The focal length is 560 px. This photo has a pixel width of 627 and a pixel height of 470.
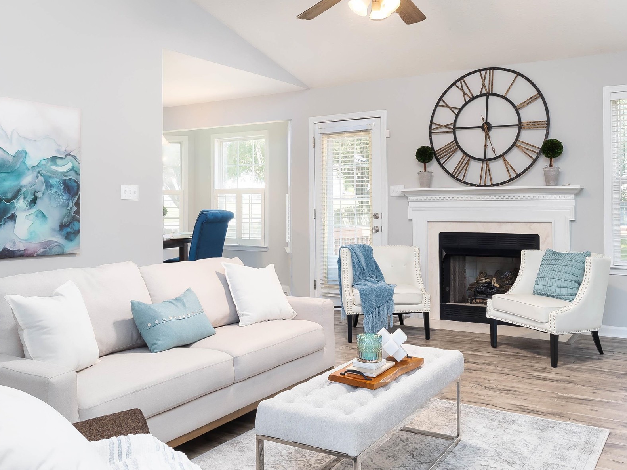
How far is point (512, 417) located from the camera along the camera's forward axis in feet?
10.0

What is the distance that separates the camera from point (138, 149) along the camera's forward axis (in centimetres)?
463

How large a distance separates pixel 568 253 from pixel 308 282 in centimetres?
291

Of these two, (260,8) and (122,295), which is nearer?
(122,295)

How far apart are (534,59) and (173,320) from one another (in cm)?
397

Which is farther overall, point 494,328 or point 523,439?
point 494,328

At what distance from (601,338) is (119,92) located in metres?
4.50

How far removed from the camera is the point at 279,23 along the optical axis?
202 inches

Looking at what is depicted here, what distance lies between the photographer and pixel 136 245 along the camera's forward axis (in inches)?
182

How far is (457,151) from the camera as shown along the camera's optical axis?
542cm

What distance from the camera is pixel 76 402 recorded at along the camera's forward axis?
7.13ft

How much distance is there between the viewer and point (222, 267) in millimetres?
3727

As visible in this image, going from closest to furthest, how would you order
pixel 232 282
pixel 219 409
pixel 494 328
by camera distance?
pixel 219 409 → pixel 232 282 → pixel 494 328

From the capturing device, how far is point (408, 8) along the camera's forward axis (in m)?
3.06

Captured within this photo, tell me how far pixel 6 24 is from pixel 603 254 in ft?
15.9

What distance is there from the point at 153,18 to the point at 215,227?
188 cm

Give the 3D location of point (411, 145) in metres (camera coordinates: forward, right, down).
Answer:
(5.70, 1.00, -0.92)

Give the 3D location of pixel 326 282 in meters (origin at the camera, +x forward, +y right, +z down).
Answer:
(6.27, 0.15, 0.53)

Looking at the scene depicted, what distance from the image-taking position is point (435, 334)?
5214mm

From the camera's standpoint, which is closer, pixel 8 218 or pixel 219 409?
pixel 219 409

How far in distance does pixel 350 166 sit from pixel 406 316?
171cm

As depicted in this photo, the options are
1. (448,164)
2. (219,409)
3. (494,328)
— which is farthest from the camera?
(448,164)

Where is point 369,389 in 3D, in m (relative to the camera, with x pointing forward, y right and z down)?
(2.30, 0.23, 0.63)
